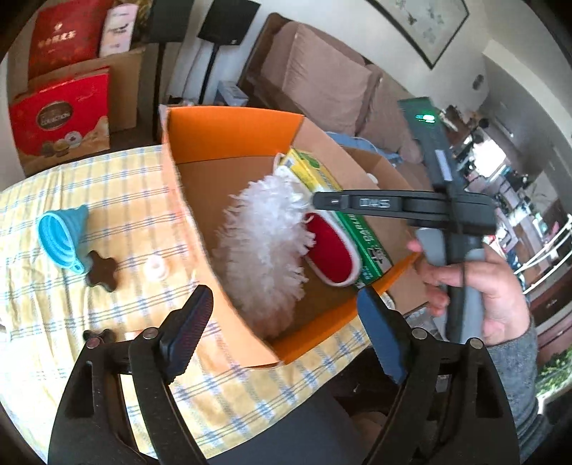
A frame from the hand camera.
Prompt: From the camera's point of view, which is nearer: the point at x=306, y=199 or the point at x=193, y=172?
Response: the point at x=306, y=199

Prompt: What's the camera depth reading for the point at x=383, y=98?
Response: 1132mm

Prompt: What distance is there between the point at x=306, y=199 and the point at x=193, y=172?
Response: 172mm

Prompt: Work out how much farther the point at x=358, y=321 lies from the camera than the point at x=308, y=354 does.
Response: 49mm

